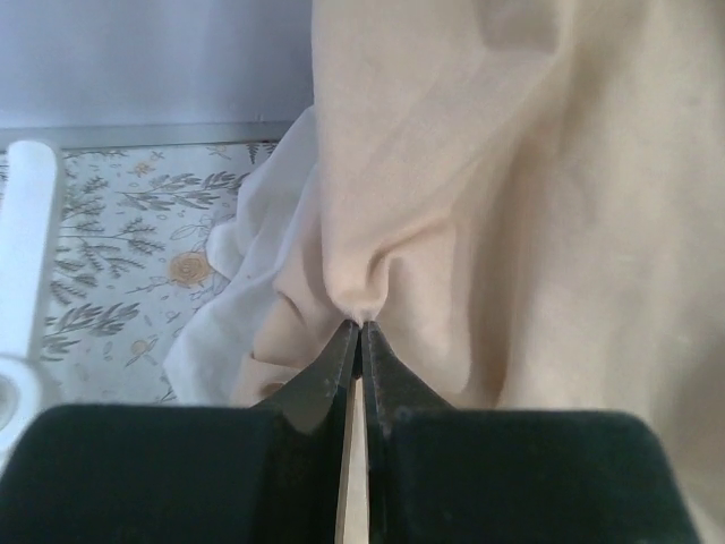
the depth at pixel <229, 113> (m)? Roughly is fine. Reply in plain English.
Approximately 0.38 m.
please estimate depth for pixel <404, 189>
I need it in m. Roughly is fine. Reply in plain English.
0.16 m, roughly.
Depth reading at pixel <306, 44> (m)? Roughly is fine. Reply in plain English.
Pixel <306, 44> sits about 0.34 m away.
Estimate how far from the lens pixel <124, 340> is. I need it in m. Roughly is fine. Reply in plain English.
0.28 m or so.
